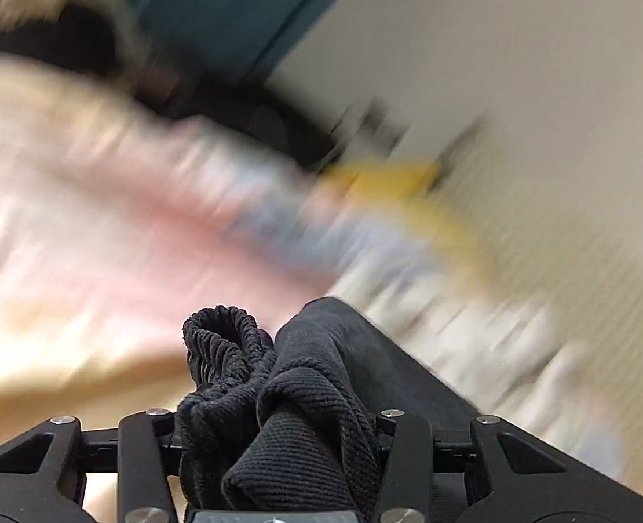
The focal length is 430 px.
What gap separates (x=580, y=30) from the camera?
1.07m

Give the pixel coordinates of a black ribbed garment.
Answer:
(298, 394)

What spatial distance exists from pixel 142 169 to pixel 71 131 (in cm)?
8.1

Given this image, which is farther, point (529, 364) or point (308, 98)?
point (308, 98)

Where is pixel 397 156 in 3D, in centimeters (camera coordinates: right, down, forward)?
(24.9, -33.9, 136.3)

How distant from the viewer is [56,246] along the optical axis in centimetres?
25.2

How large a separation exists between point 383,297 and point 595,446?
0.34m

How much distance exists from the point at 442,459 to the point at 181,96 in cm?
100.2

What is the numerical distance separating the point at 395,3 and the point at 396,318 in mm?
1479

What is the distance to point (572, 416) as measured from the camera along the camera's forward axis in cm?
43.6

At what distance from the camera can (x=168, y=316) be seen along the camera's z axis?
0.914ft

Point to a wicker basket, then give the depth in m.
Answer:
(8, 0), 0.663 m

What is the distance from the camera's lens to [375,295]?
1.583 ft

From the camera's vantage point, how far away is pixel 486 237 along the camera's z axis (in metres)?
1.09

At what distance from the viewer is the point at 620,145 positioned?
0.97 meters

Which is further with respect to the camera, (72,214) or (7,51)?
(7,51)

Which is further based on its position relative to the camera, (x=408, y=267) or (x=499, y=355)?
(x=408, y=267)

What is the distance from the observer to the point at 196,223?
392 mm

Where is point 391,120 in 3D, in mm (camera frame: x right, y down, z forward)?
(242, -473, 1397)
